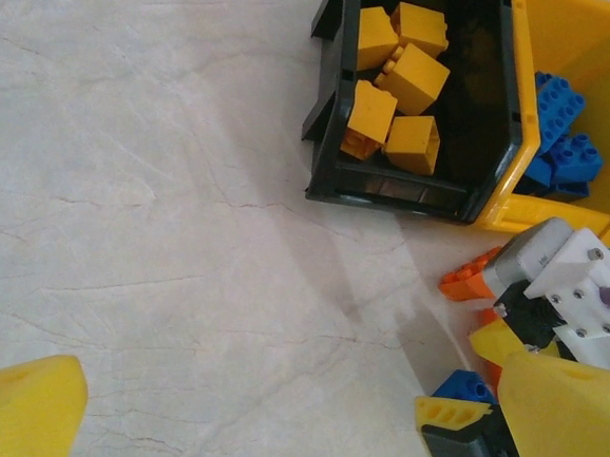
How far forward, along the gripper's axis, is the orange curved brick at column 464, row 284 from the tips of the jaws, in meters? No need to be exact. 0.16 m
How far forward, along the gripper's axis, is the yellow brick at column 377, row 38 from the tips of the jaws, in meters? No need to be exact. 0.25 m
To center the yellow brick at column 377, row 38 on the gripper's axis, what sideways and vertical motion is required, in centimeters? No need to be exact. Right: 6 cm, up: 6 cm
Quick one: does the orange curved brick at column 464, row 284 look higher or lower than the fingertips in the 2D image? Higher
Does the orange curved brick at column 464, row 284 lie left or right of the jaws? Right
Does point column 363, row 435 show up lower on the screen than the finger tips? Yes
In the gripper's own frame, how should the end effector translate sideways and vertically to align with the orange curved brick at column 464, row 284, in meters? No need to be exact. Right: 0.12 m, down: 0.08 m
